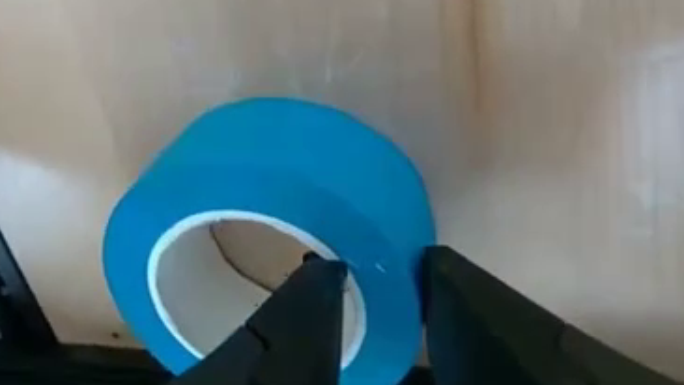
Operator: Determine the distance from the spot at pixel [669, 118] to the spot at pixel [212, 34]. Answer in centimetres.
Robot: They're about 6.9 centimetres apart.
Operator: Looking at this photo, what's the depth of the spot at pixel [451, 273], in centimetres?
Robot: The spot at pixel [451, 273] sits about 9.3 centimetres away.
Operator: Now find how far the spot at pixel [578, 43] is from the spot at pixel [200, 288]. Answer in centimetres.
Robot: Roughly 8.2 centimetres in a straight line.
